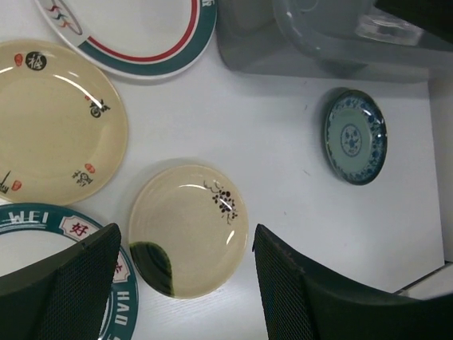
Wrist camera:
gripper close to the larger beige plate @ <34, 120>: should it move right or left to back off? right
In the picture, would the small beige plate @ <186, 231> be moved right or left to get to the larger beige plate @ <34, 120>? left
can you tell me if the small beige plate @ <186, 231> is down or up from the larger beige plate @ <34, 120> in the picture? down
